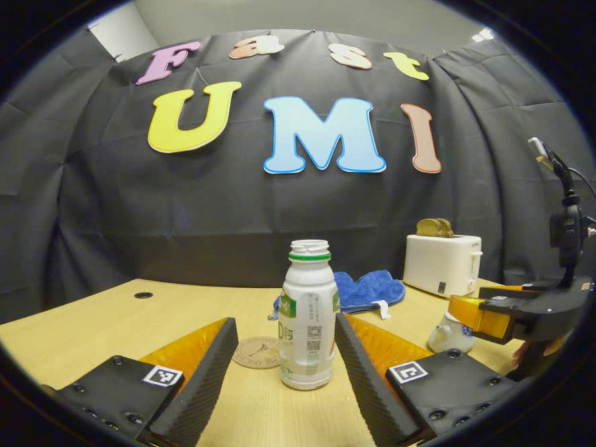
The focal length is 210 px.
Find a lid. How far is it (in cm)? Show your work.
Pixel: (308, 248)
Endpoints: (291, 250), (327, 250)
Apparent span = 327 - 291 = 36 px
Real span ≈ 3.2 cm
Depth = focal length · real span / apparent span = 210 · 3.2 / 36 = 18.7 cm
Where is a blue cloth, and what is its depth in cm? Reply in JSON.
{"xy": [377, 287], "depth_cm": 43.4}
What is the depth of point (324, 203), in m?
0.57
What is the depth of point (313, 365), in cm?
17.7
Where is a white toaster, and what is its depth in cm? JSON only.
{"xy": [443, 258], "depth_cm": 39.7}
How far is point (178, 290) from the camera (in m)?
0.54
